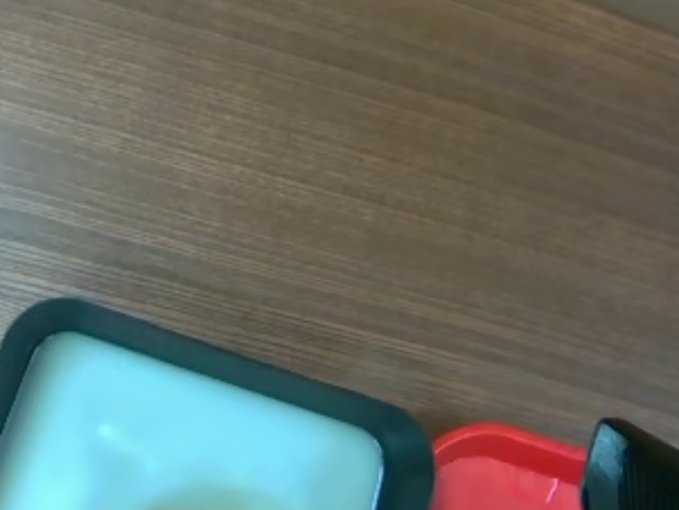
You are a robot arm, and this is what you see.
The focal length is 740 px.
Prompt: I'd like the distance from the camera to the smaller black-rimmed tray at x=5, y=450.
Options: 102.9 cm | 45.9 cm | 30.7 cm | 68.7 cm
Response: 30.7 cm

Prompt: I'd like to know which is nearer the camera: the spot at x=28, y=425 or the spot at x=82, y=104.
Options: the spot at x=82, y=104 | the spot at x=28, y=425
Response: the spot at x=28, y=425

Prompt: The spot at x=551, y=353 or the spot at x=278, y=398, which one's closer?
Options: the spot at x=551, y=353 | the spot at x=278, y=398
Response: the spot at x=278, y=398

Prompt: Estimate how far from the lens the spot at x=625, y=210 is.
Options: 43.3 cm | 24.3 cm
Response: 43.3 cm

